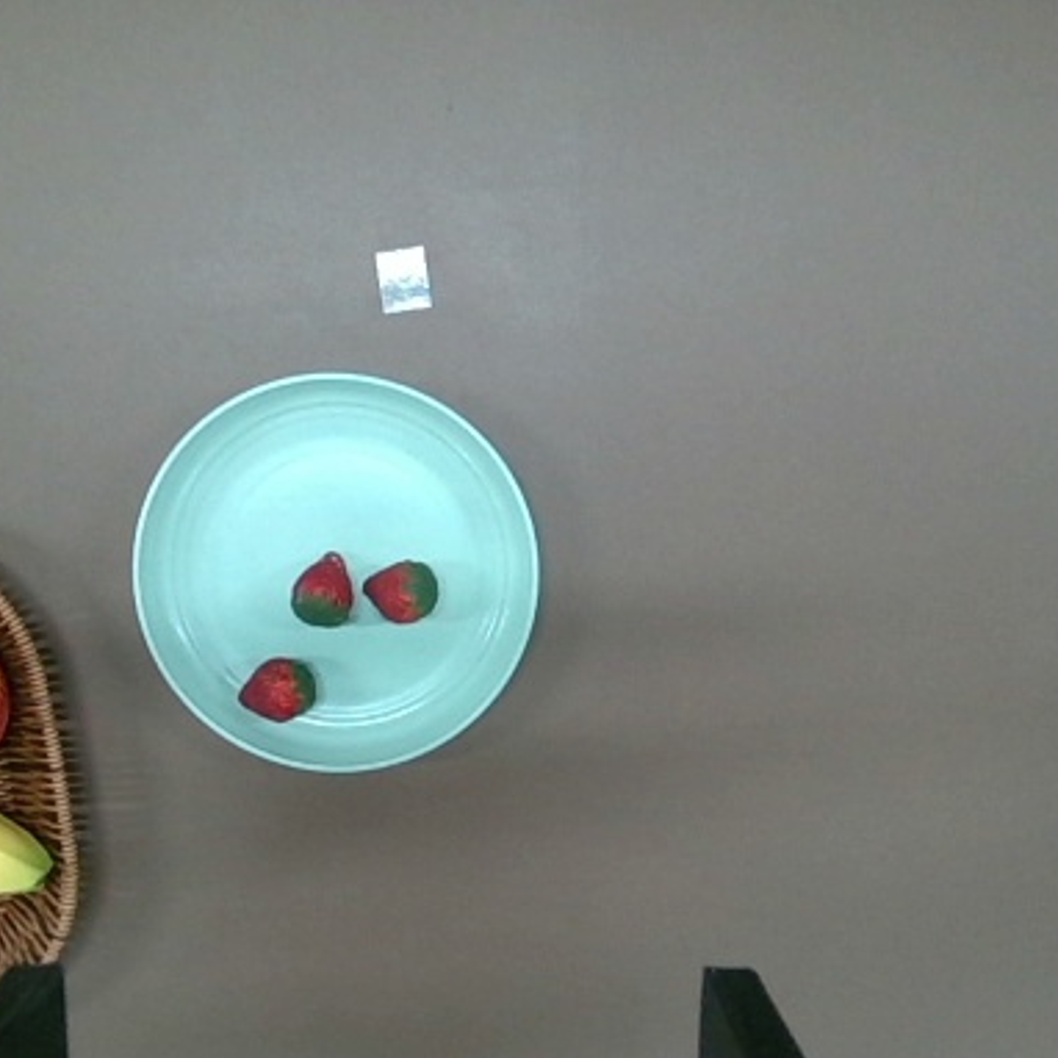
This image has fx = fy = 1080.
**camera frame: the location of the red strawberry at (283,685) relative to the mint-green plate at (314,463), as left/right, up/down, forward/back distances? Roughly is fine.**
0.01 m left, 0.11 m down, 0.01 m back

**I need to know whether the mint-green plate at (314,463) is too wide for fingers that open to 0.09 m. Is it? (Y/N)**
Y

